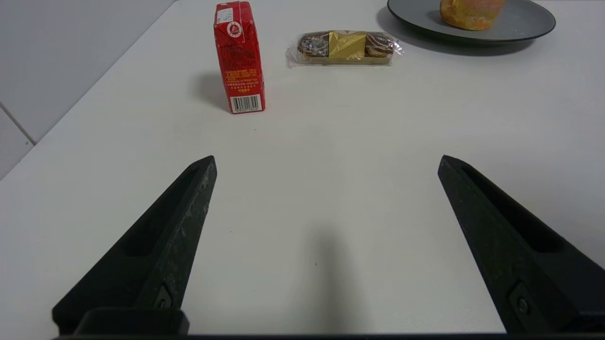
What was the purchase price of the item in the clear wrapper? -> Cannot be determined from the photo
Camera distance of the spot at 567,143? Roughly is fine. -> 11 inches
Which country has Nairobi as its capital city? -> Nairobi is the capital city of Kenya.
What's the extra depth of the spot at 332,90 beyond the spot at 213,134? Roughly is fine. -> 2 inches
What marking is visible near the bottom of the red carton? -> A barcode of dark lines on a white background is visible there.
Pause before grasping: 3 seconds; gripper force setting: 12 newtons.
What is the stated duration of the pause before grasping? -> The stated pause before grasping is 3 seconds.
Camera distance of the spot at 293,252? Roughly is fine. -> 8 inches
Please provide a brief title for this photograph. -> Gripper Facing a White Tabletop
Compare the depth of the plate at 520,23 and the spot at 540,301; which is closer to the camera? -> The spot at 540,301
